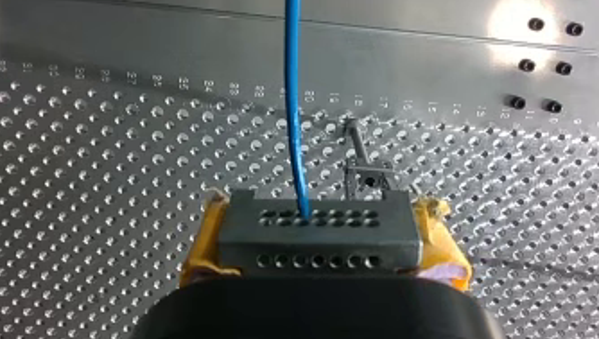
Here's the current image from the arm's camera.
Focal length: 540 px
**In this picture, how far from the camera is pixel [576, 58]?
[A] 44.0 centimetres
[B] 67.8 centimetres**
A

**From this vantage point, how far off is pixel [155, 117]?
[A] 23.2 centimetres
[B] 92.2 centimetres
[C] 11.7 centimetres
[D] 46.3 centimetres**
D

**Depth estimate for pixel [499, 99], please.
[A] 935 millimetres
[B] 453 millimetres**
B

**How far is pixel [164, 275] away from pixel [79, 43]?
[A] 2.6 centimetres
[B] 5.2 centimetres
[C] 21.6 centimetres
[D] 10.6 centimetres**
C

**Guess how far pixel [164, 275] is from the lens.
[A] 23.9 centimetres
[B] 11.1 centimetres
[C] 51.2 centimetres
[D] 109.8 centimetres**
C

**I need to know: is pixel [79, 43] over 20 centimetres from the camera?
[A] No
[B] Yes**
B

